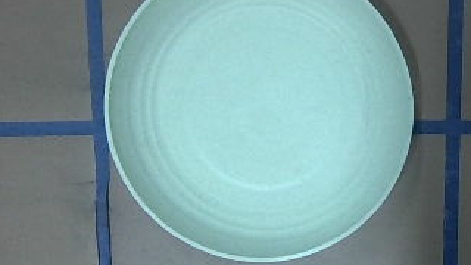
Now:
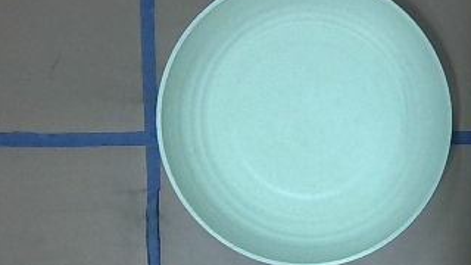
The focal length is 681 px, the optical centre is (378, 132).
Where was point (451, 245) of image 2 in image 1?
[413, 236]
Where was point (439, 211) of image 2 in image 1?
[401, 202]
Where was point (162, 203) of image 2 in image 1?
[112, 196]
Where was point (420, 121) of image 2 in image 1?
[381, 110]
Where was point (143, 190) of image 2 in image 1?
[91, 182]
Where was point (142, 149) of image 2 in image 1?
[89, 139]
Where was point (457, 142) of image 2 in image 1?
[419, 131]
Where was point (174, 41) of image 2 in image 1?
[122, 26]
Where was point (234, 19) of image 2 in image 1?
[186, 3]
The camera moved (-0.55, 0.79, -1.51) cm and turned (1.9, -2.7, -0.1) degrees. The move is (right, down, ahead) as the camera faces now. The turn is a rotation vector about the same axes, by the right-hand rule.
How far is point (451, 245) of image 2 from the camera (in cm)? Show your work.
Match in image 1: (413, 236)
Lens distortion: small
Corrected for the turn = (413, 236) rotated by (-1.9, 2.7, 0.1) degrees = (445, 260)
Parallax in y = 260 - 245 = 15 px
Pixels from centre = 260 - 132 = 128 px
Depth = (focal length · move down - pixels from centre · move ahead) / parallax = (681 · 0.79 - 128 · (-1.51)) / 15 = (537.99 - (-193.28)) / 15 = 731.27 / 15 = 48.8 cm
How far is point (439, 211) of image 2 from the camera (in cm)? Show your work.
Match in image 1: (401, 202)
Lens distortion: small
Corrected for the turn = (401, 202) rotated by (-1.9, 2.7, 0.1) degrees = (433, 225)
Parallax in y = 225 - 211 = 14 px
Pixels from centre = 225 - 132 = 93 px
Depth = (focal length · move down - pixels from centre · move ahead) / parallax = (681 · 0.79 - 93 · (-1.51)) / 14 = (537.99 - (-140.43)) / 14 = 678.42 / 14 = 48.5 cm
